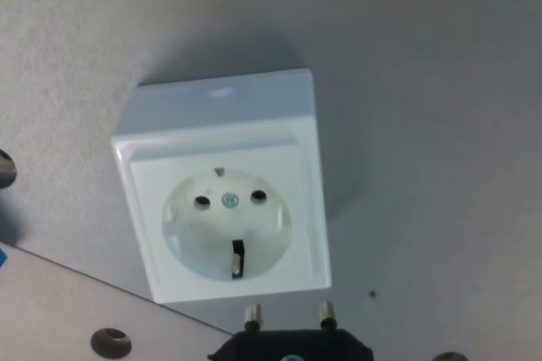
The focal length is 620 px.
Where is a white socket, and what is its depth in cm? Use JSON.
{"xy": [218, 154], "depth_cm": 18.0}
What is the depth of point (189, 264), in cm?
19.9
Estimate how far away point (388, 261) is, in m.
0.258
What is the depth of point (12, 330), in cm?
27.6
